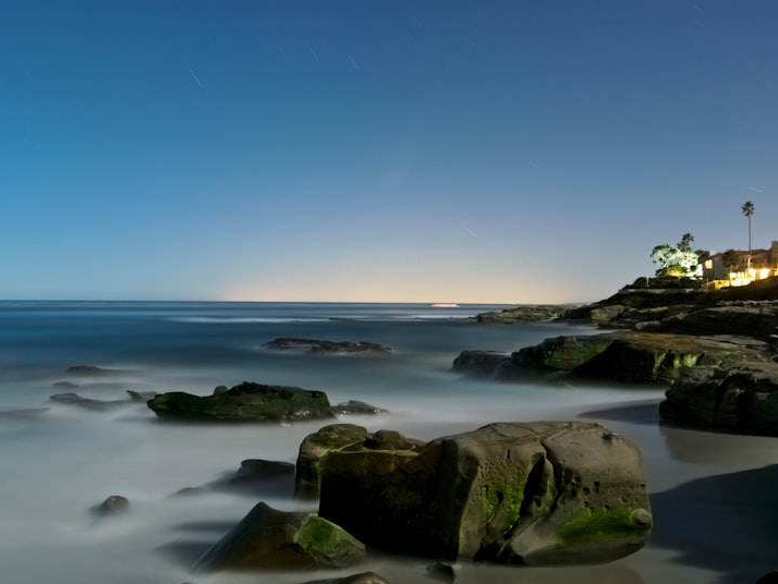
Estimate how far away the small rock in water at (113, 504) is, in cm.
735.2
